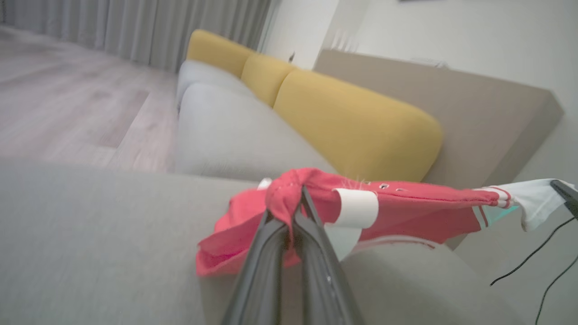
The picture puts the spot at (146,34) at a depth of 279 centimetres.
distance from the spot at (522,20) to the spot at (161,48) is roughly 359 centimetres
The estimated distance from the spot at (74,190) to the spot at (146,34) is 347 centimetres.
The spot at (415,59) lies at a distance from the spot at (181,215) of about 161 centimetres.
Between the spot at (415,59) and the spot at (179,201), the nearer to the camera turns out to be the spot at (179,201).
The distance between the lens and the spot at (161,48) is 294 centimetres.
